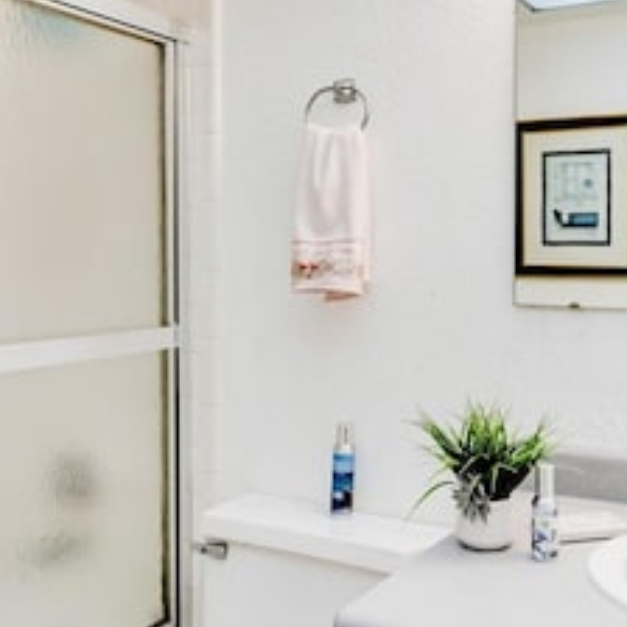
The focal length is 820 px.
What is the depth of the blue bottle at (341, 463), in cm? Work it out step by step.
Edge pixels: (345, 423), (340, 514)
Actual size ~ 18.9 cm
Size in the image = sqrt((345 - 340)**2 + (514 - 423)**2) = 91 px
Distance = focal length * actual size / size in the image = 820 * 18.9 / 91 = 170.3 cm
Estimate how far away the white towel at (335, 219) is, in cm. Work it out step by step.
Edge pixels: (331, 124), (331, 296)
Actual size ~ 35.2 cm
Size in the image = 296 - 124 = 172 px
Distance = focal length * actual size / size in the image = 820 * 35.2 / 172 = 167.8 cm
